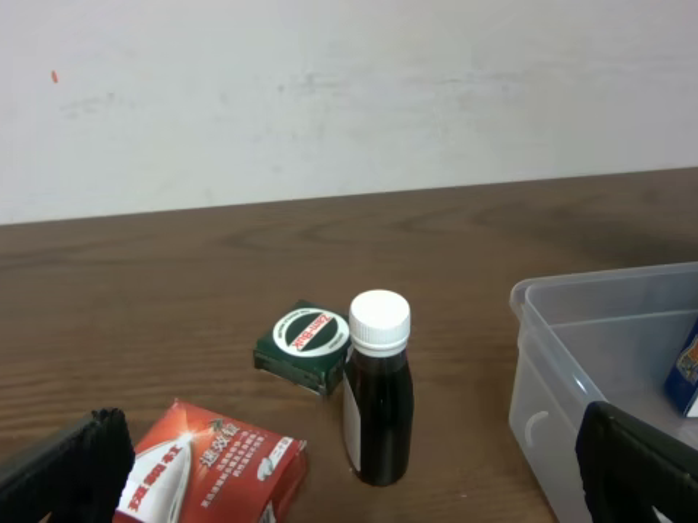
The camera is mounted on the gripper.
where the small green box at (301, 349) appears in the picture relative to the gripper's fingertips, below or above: above
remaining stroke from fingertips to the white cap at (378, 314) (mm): 121
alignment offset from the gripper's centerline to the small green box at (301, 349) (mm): 29 left and 130 down
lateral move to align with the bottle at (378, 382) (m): 0.02 right
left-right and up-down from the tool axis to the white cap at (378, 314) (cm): 2 right and 5 down
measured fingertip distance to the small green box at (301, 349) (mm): 243
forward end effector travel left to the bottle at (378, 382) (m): 0.11
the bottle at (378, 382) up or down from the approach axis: down
